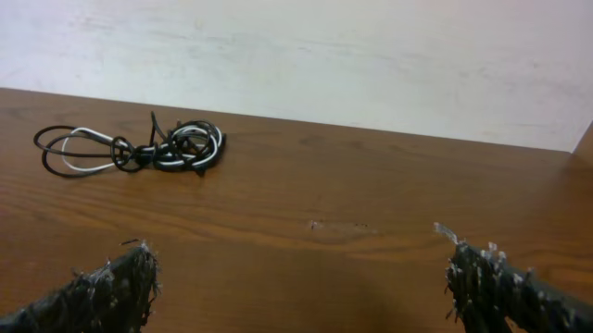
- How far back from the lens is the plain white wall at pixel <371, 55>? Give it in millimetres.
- Roughly 548mm.
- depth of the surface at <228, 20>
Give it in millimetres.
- Roughly 532mm.
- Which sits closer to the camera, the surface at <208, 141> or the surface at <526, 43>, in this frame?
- The surface at <208, 141>.
